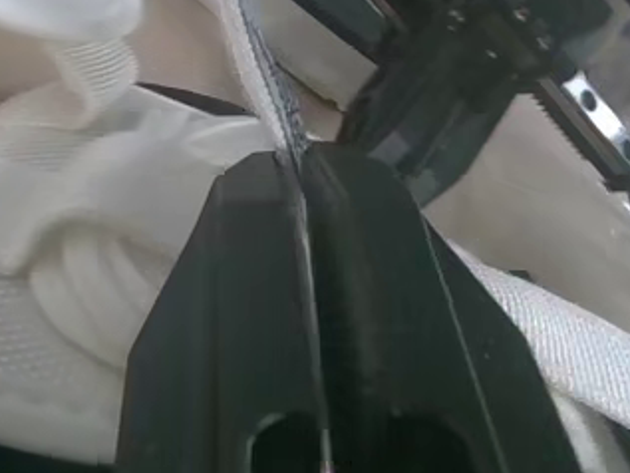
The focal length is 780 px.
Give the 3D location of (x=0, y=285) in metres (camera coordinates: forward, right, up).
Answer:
(0.094, -0.039, -0.006)

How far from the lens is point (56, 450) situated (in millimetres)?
88

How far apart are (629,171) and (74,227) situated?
0.181 meters

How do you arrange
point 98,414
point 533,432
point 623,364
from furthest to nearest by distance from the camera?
point 623,364 → point 98,414 → point 533,432

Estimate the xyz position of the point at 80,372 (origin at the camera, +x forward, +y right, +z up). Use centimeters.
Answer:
(9.2, -2.8, -1.6)

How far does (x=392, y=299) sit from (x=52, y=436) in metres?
0.044

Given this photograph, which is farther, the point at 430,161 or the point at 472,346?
the point at 430,161

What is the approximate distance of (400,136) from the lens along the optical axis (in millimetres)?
201

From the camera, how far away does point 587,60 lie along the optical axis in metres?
0.213

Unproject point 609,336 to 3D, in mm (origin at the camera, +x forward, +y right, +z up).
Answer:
(129, 45, -15)

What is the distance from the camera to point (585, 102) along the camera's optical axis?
22.4 centimetres

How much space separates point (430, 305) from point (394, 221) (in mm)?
10

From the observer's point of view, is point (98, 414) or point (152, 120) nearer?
point (98, 414)

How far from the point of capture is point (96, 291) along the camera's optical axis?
9.9 cm

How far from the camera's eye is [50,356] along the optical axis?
0.091 metres

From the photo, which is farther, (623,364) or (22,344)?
(623,364)

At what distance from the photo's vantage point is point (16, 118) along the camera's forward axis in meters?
0.136

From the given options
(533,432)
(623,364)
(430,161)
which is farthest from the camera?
(430,161)

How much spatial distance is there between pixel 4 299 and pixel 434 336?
5.5 centimetres

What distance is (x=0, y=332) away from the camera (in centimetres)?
9.0

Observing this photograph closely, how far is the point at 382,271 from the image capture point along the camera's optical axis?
6.9 centimetres

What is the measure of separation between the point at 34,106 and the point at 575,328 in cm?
10.0

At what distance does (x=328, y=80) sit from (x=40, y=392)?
0.222 metres
